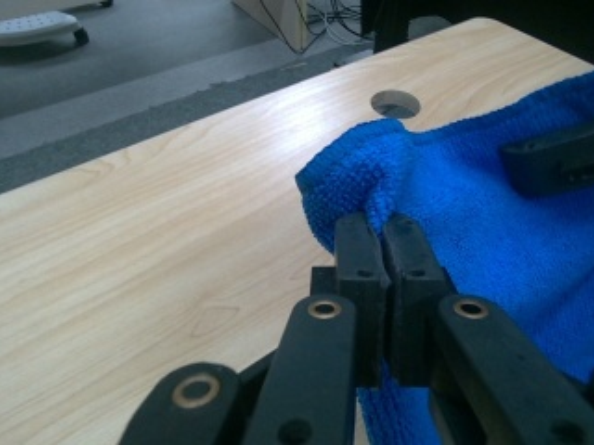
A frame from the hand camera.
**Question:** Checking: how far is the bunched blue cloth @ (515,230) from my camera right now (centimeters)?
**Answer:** 13.5 centimeters.

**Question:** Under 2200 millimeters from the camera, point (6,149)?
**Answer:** Yes.

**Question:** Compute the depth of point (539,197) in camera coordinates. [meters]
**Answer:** 0.139 meters.

